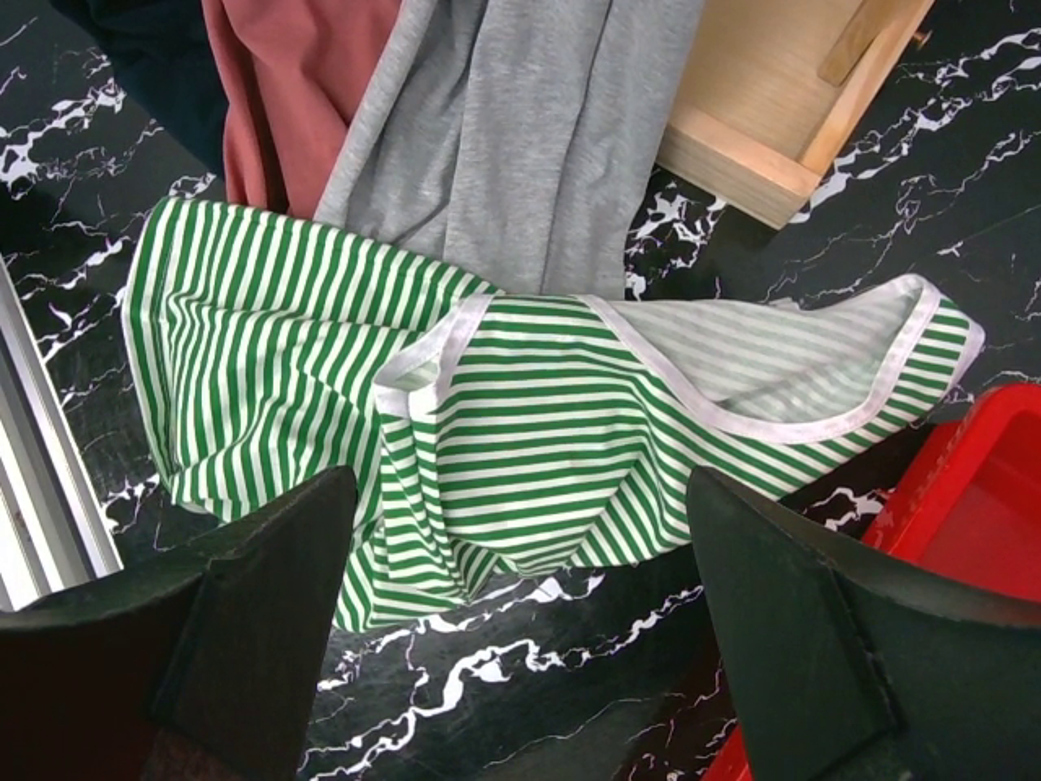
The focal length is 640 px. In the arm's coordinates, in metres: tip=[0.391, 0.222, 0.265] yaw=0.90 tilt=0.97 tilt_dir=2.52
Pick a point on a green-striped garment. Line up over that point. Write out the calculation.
Green-striped garment: pixel (522, 435)
Where the gripper would land: (548, 467)
Gap right in the picture ≈ -0.014 m
Gap up in the picture ≈ 0.017 m
Picture right, in the arm's axes = (cos(yaw), sin(yaw)) = (cos(0.90), sin(0.90)) = (0.622, 0.783)
Picture up, in the arm's axes = (-sin(yaw), cos(yaw)) = (-0.783, 0.622)
Move = gap right · picture right + gap up · picture up = -0.014 · (0.622, 0.783) + 0.017 · (-0.783, 0.622) = (-0.022, 0.000) m
Target = tip + move = (0.391, 0.222) + (-0.022, 0.000) = (0.369, 0.222) m
Length of the move = √((-0.022)² + 0.000²) = 0.022 m
Lined up before moving (within 0.02 m)? 0.022 ≥ 0.02, so no
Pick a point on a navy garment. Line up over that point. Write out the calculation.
Navy garment: pixel (153, 41)
Where the gripper would land: (548, 467)
Gap right in the picture ≈ -0.226 m
Gap up in the picture ≈ 0.247 m
Picture right, in the arm's axes = (cos(yaw), sin(yaw)) = (cos(0.90), sin(0.90)) = (0.622, 0.783)
Picture up, in the arm's axes = (-sin(yaw), cos(yaw)) = (-0.783, 0.622)
Move = gap right · picture right + gap up · picture up = -0.226 · (0.622, 0.783) + 0.247 · (-0.783, 0.622) = (-0.334, -0.023) m
Target = tip + move = (0.391, 0.222) + (-0.334, -0.023) = (0.057, 0.199) m
Length of the move = √((-0.334)² + (-0.023)²) = 0.335 m
Lined up before moving (within 0.02 m)? 0.335 ≥ 0.02, so no
